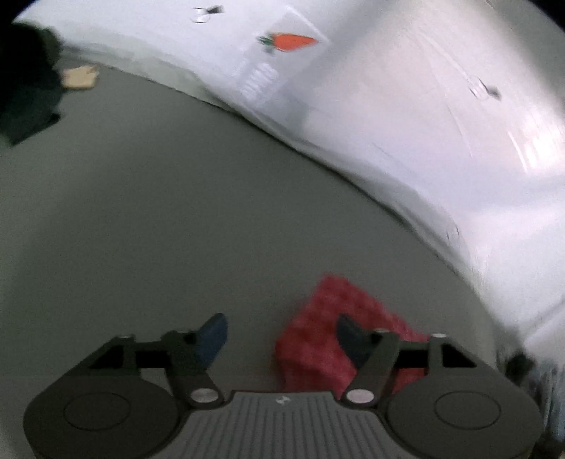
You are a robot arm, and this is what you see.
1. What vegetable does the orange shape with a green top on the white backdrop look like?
a carrot
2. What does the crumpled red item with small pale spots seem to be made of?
fabric
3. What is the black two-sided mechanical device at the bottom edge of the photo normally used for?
gripping objects
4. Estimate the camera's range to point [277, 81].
12.5 inches
